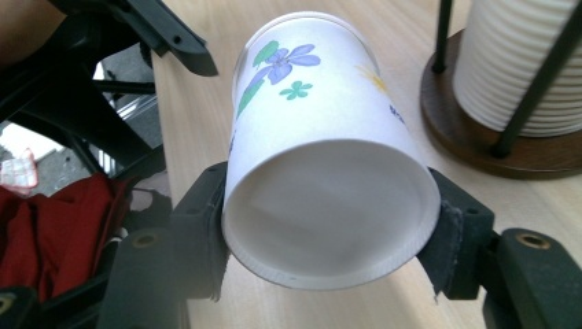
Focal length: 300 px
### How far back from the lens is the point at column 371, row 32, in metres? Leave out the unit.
0.232

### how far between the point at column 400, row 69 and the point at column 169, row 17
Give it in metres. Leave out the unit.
0.159

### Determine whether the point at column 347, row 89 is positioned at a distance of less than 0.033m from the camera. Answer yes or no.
No.

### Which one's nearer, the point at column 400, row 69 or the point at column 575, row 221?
point at column 575, row 221

